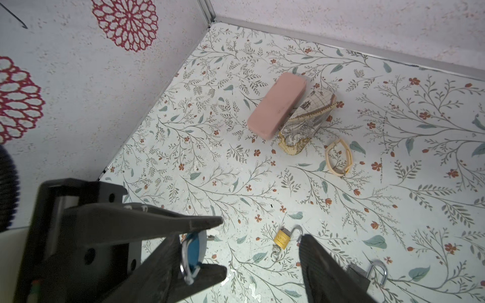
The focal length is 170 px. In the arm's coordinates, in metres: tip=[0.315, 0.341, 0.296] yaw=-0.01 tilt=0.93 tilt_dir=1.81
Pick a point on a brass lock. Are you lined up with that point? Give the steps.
Brass lock: pixel (282, 238)
Spot straight below the gripper: (283, 232)
Gap right in the image ≈ -0.003 m
Gap up in the image ≈ -0.009 m
Image right, in the arm's axes = (cos(yaw), sin(yaw)) = (cos(-0.01), sin(-0.01)) = (1.000, -0.010)
Image up, in the arm's axes = (-sin(yaw), cos(yaw)) = (0.010, 1.000)
Move = gap right · image right + gap up · image up = -0.003 · (1.000, -0.010) + (-0.009) · (0.010, 1.000) = (-0.003, -0.009) m
Goal = tip + move = (0.315, 0.341) + (-0.003, -0.009) = (0.312, 0.332) m
Distance to move = √((-0.003)² + (-0.009)²) = 0.009 m
Lined up (within 0.02 m)? 0.009 < 0.02, so yes
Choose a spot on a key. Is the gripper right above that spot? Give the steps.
Key: pixel (195, 249)
Spot straight below the gripper: (283, 232)
Gap right in the image ≈ -0.032 m
Gap up in the image ≈ -0.003 m
Image right, in the arm's axes = (cos(yaw), sin(yaw)) = (cos(-0.01), sin(-0.01)) = (1.000, -0.010)
Image up, in the arm's axes = (-sin(yaw), cos(yaw)) = (0.010, 1.000)
Move = gap right · image right + gap up · image up = -0.032 · (1.000, -0.010) + (-0.003) · (0.010, 1.000) = (-0.032, -0.003) m
Goal = tip + move = (0.315, 0.341) + (-0.032, -0.003) = (0.283, 0.338) m
Distance to move = √((-0.032)² + (-0.003)²) = 0.032 m
Lined up (within 0.02 m)? 0.032 ≥ 0.02, so no
